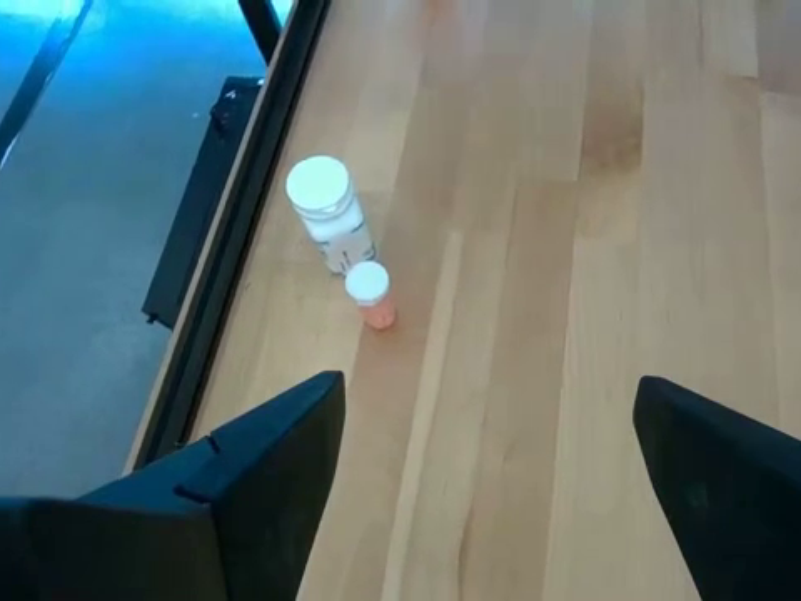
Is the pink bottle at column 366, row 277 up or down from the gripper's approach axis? Down
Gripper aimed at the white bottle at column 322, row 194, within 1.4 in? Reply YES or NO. NO
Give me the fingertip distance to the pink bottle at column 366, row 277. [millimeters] About 229 mm
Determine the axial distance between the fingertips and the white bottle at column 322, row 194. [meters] About 0.234 m
